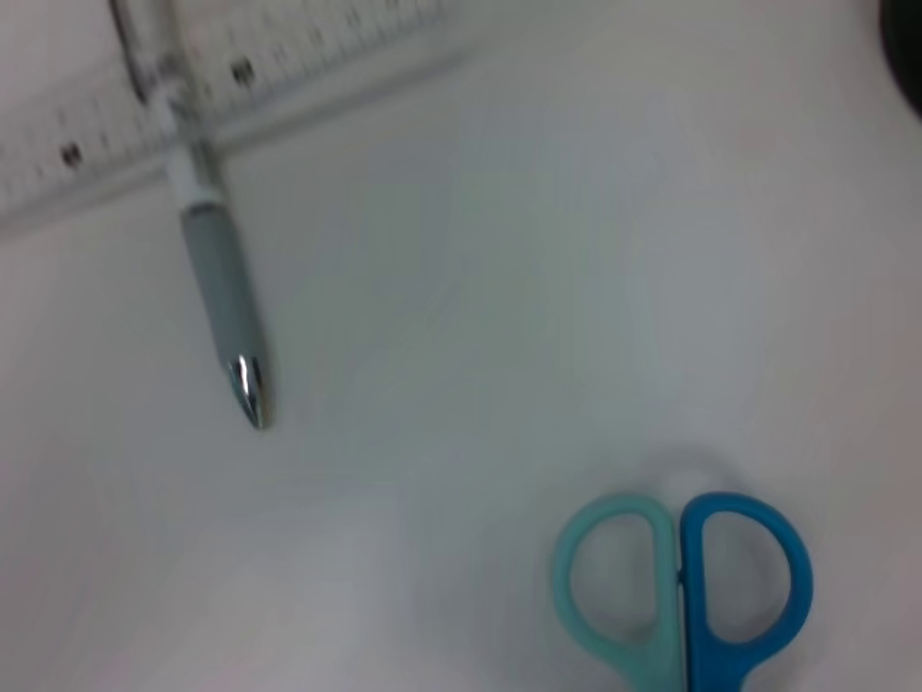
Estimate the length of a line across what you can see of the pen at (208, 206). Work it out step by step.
Physical size ≈ 1.1 cm
Edges: (180, 215), (225, 202)
Size in pixels = √((225 − 180)² + (215 − 202)²) = 47 px
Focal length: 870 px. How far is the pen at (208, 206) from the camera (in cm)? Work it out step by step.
Distance = focal length × physical size ÷ size in pixels = 870 × 1.1 ÷ 47 = 20.4 cm
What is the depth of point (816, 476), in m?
0.198
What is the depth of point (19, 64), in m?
0.240
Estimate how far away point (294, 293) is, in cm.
22.0
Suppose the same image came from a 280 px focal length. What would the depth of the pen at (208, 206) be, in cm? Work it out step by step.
Distance = focal length × physical size ÷ size in pixels = 280 × 1.1 ÷ 47 = 6.6 cm
